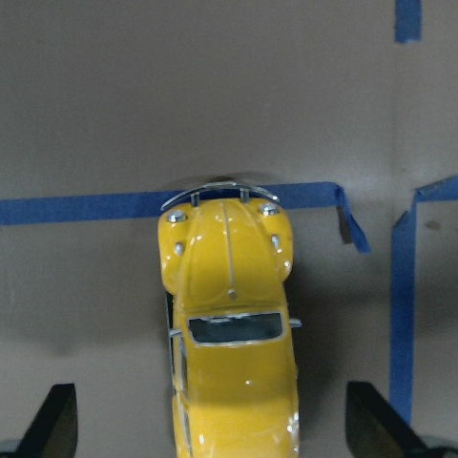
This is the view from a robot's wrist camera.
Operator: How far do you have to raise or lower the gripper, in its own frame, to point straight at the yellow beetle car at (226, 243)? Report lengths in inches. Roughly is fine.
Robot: 2 up
